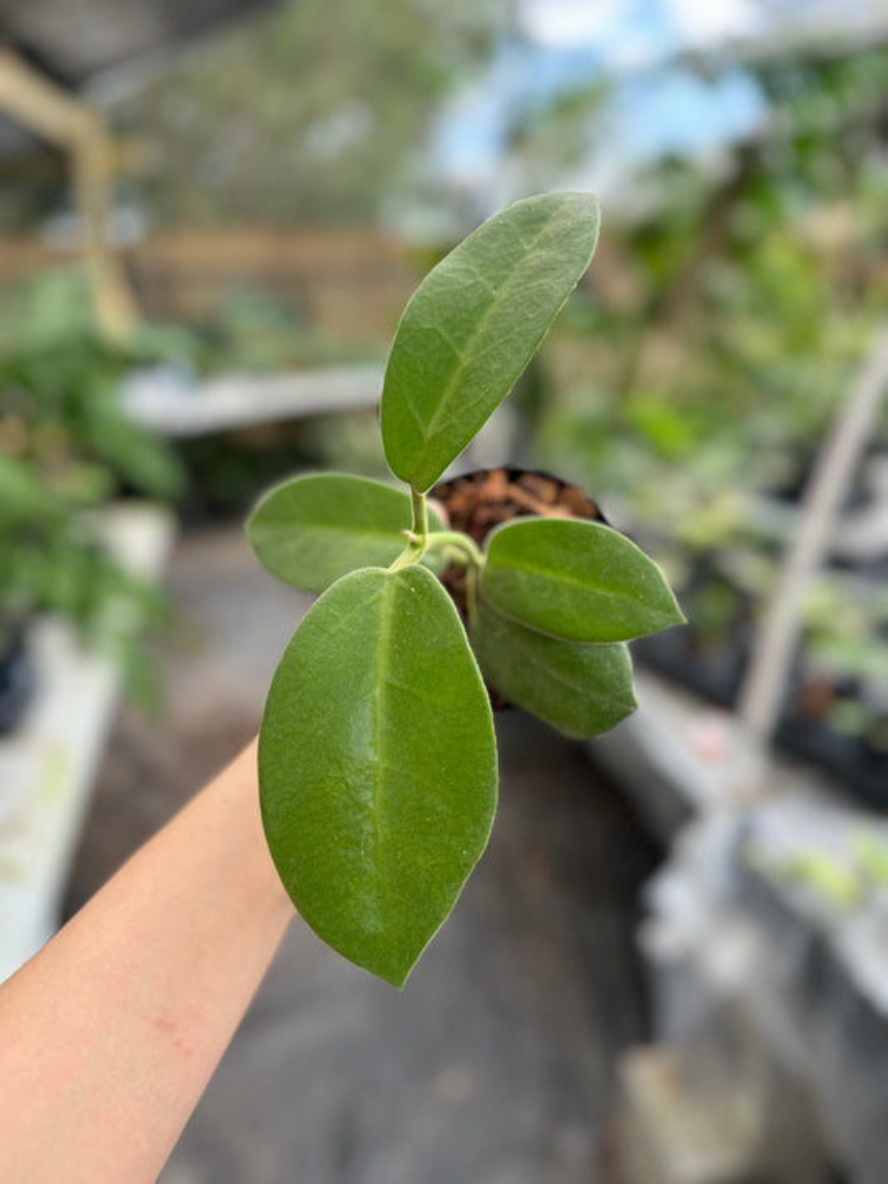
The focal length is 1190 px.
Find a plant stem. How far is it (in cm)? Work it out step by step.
Location: (414, 533)
Edge pixels: (407, 567), (424, 493)
Apparent size = √((424 − 407)² + (567 − 493)²) = 76 px
Real size ≈ 2.3 cm
Distance = focal length × real size / apparent size = 1190 × 2.3 / 76 = 36.0 cm
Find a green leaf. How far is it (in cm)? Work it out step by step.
Location: (379, 765)
Edge pixels: (372, 971), (382, 572)
Apparent size = √((382 − 372)² + (971 − 572)²) = 399 px
Real size ≈ 11.0 cm
Distance = focal length × real size / apparent size = 1190 × 11.0 / 399 = 32.8 cm
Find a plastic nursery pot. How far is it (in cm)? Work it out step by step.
Location: (502, 507)
Edge pixels: (450, 528), (575, 485)
Apparent size = √((575 − 450)² + (528 − 485)²) = 132 px
Real size ≈ 5.3 cm
Distance = focal length × real size / apparent size = 1190 × 5.3 / 132 = 47.8 cm
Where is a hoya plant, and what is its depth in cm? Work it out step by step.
Location: (402, 626)
Edge pixels: (355, 960), (535, 200)
Apparent size = √((535 − 355)² + (960 − 200)²) = 781 px
Real size ≈ 22.9 cm
Distance = focal length × real size / apparent size = 1190 × 22.9 / 781 = 34.9 cm
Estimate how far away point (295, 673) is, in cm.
33.4
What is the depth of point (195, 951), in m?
0.36
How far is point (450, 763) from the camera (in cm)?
32.5
